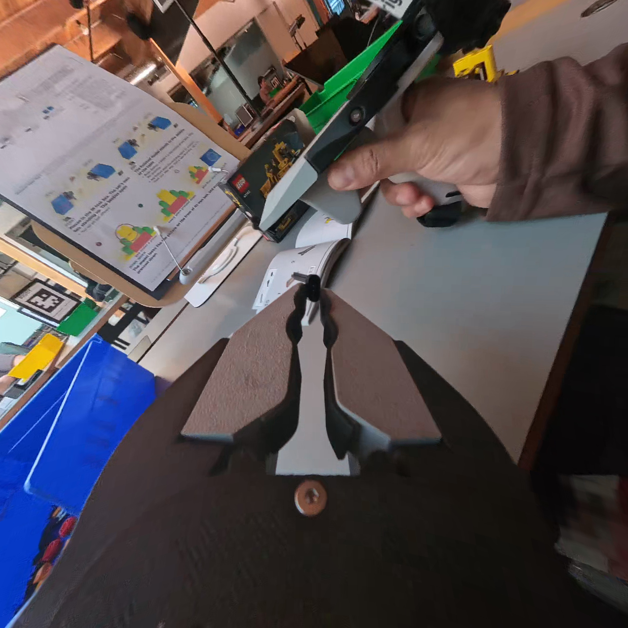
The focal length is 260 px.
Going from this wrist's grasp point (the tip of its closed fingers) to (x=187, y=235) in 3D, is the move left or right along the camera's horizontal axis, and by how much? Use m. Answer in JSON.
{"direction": "left", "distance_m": 0.208}

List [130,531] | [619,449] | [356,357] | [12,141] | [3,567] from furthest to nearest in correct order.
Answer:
[12,141], [3,567], [619,449], [356,357], [130,531]

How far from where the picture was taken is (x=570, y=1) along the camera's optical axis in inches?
13.40

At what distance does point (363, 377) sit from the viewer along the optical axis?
8.0 cm

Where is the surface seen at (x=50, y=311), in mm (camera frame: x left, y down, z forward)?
(1912, -20, 1910)

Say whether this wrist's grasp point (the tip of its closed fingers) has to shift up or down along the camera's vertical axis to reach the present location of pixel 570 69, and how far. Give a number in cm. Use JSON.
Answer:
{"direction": "up", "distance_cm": 11.0}

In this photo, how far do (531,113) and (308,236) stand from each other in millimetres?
256

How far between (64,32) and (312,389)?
7.347 metres

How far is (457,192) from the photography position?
198mm

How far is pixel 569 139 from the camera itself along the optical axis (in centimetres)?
13.5

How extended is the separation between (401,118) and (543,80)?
0.069 m

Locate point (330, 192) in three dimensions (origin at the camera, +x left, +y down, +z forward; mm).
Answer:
(-12, -88, 190)

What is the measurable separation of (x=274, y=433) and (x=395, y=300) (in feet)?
0.549

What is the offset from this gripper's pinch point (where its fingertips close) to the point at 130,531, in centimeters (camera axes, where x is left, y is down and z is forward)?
(3.1, 5.3, -10.7)

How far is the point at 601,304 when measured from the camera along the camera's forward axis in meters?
0.168

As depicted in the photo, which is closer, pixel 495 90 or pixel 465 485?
pixel 465 485

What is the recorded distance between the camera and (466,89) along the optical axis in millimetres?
149

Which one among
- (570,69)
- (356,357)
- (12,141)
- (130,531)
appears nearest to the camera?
(130,531)

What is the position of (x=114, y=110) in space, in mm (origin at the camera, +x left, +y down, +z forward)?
(337, -344, 445)

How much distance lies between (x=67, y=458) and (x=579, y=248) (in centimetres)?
36.5

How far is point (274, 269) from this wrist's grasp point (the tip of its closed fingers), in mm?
197

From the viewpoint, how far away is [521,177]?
150mm

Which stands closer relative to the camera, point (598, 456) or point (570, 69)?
point (570, 69)

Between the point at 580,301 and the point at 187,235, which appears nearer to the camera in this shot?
the point at 580,301

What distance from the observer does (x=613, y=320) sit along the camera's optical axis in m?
0.179

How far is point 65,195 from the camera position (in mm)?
394

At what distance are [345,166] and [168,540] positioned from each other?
0.190 metres
